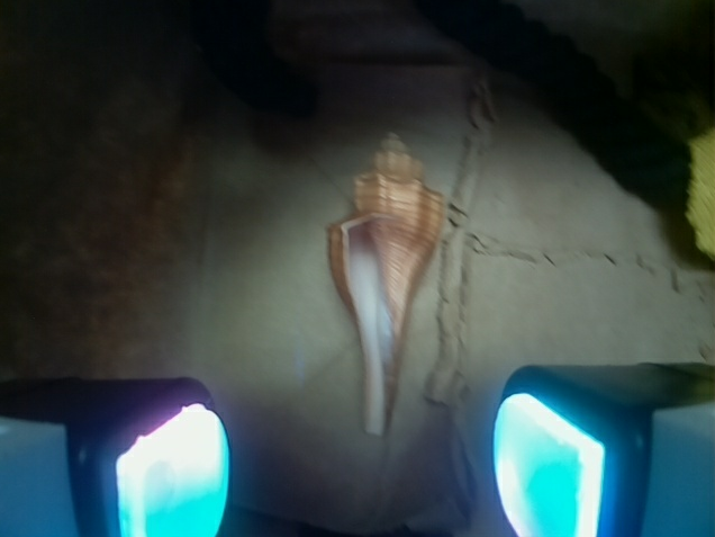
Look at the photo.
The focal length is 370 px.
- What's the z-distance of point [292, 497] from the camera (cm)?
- 12.5 centimetres.
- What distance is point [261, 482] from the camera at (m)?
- 0.126 metres.
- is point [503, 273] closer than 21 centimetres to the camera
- Yes.
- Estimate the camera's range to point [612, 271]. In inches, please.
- 5.0 inches.
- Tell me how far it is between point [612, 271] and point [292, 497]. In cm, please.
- 13.5 centimetres.
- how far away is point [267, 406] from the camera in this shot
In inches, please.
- 5.0 inches.
